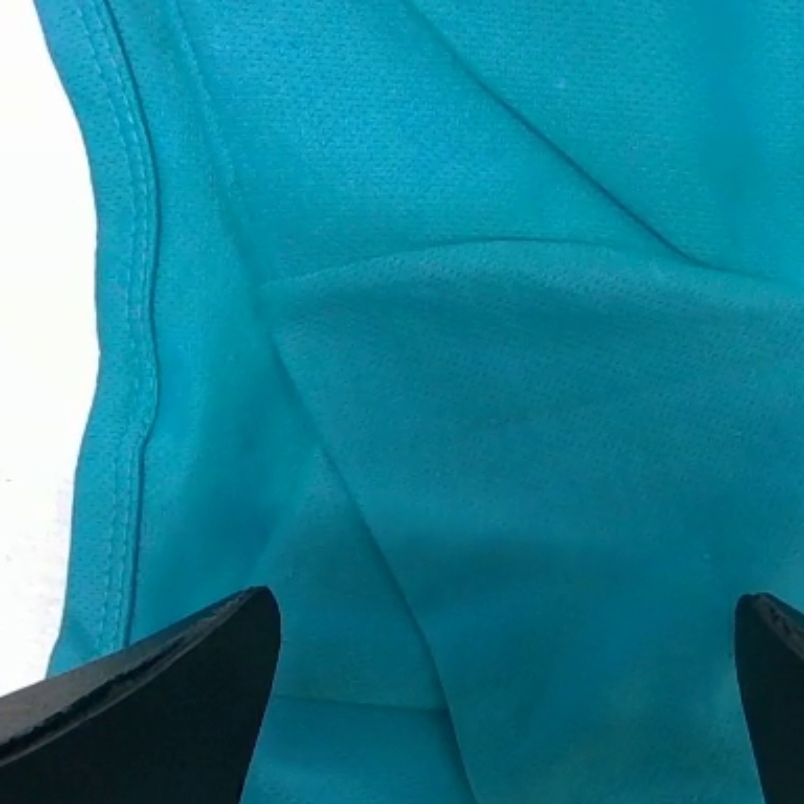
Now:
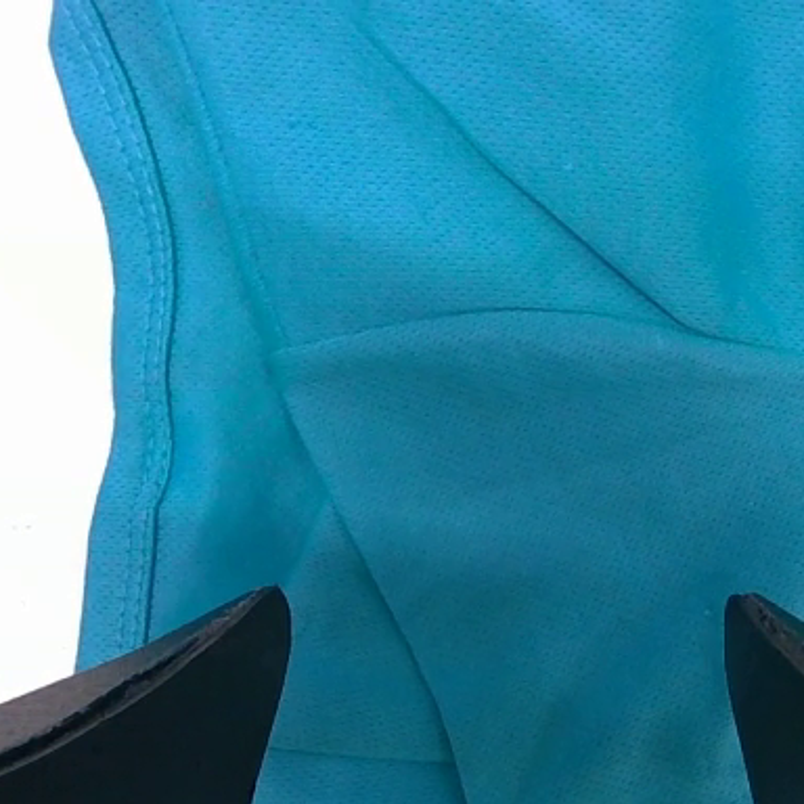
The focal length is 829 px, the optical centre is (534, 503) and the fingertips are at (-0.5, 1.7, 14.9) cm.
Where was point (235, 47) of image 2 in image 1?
out of view
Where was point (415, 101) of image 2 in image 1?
[401, 17]
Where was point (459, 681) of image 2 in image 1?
[453, 627]
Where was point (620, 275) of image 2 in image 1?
[617, 203]
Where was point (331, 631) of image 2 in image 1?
[323, 574]
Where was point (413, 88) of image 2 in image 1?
[398, 4]
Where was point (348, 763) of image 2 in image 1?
[340, 708]
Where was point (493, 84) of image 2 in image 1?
out of view
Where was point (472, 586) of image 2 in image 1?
[466, 530]
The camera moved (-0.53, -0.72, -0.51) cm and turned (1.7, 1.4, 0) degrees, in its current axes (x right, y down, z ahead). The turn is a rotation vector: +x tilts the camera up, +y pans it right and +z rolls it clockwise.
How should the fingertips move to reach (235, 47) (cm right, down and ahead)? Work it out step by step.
Same point in image 1: out of view, so can't triangulate
Estimated depth ~ 15.3 cm
Right of the camera = (x - centre x) * depth / focal length = (235 - 534) * 15.3 / 829 = -5.5 cm
Down from the camera = (y - centre y) * depth / focal length = (47 - 503) * 15.3 / 829 = -8.4 cm
From the fingertips = (right, down, depth) - fingertips = (-5.5, -8.4, 15.3) - (-0.5, 1.7, 14.9) = (-5.0, -10.1, 0.4) cm
Between the fingers? no
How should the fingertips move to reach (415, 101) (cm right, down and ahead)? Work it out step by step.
Same point in image 1: (401, 17)
Lens distortion: small
Without the rotation = (401, 17) rotated by (-1.7, -1.4, 0) degrees = (383, 48)
Shift in y = 48 - 101 = -53 px
Pixels from centre = 48 - 503 = -455 px
Depth = (focal length * move down - pixels from centre * move ahead) / shift = (829 * (-0.72) - (-455) * (-0.51)) / (-53) = (-596.88 - 232.05) / (-53) = -828.93 / (-53) = 15.6 cm
Right of the camera = (x - centre x) * depth / focal length = (415 - 534) * 15.6 / 829 = -2.2 cm
Down from the camera = (y - centre y) * depth / focal length = (101 - 503) * 15.6 / 829 = -7.6 cm
From the fingertips = (right, down, depth) - fingertips = (-2.2, -7.6, 15.6) - (-0.5, 1.7, 14.9) = (-1.7, -9.3, 0.7) cm
Between the fingers? no
